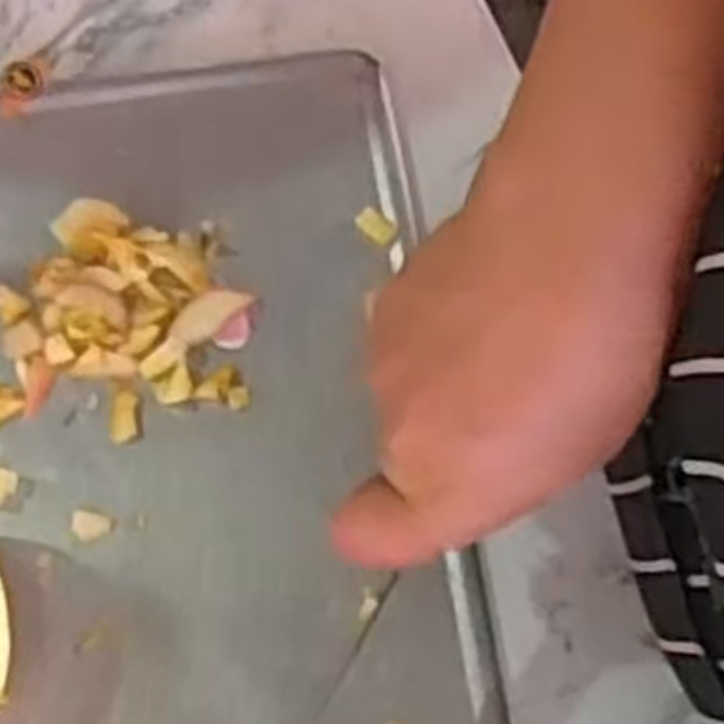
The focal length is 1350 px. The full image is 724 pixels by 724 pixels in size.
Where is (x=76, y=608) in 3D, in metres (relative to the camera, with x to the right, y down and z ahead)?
(-0.100, 0.085, 0.472)

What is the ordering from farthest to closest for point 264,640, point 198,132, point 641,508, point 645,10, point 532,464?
point 198,132 > point 264,640 > point 641,508 > point 532,464 > point 645,10

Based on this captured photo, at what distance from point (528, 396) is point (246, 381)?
0.163 meters

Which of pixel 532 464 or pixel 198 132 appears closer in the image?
pixel 532 464

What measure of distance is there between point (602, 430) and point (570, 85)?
0.089m

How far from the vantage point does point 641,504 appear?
0.426 m

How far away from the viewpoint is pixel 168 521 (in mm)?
480

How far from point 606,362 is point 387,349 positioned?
64 mm

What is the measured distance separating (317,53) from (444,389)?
216 millimetres

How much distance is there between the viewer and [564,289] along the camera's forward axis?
1.144 feet

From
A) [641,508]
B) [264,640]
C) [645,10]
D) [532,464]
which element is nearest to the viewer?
[645,10]

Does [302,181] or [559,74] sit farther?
[302,181]

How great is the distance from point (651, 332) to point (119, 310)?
216 millimetres

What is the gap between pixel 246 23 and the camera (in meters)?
0.537

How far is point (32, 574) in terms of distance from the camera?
0.472 metres

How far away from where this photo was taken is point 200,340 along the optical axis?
49.7 centimetres

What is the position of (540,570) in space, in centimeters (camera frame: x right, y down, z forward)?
(6.1, 7.2, 48.6)

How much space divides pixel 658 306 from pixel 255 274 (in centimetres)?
19.8

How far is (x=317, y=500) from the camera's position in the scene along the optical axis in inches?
19.14

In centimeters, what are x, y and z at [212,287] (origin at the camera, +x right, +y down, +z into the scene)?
(-5.6, -2.8, 50.2)

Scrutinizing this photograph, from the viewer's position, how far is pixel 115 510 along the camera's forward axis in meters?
0.479

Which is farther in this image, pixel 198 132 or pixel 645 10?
pixel 198 132

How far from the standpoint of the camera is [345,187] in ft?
1.695
